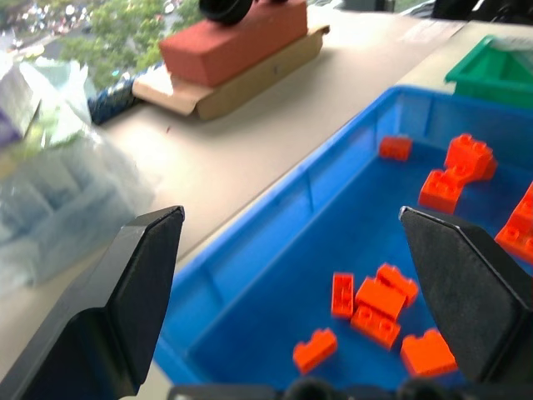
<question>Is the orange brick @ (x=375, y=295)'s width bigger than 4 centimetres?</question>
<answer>No.</answer>
